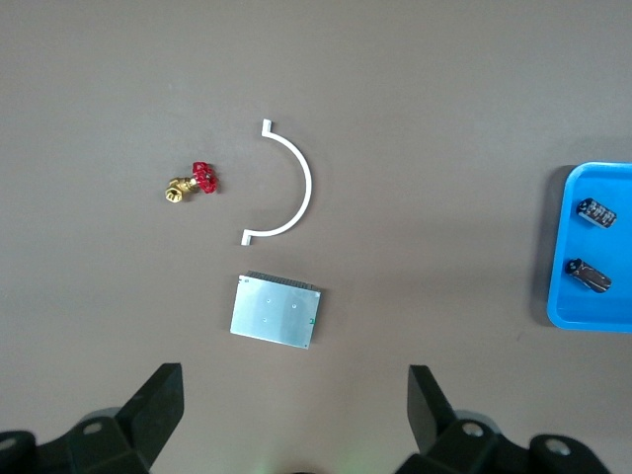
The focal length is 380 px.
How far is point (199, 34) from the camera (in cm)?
57.9
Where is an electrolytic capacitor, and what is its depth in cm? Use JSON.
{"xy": [578, 269], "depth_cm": 59.5}
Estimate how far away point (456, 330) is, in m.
0.643
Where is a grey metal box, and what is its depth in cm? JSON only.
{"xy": [275, 310], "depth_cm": 60.7}
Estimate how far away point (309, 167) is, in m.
0.606
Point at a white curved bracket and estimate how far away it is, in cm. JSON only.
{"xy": [267, 132], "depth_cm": 57.7}
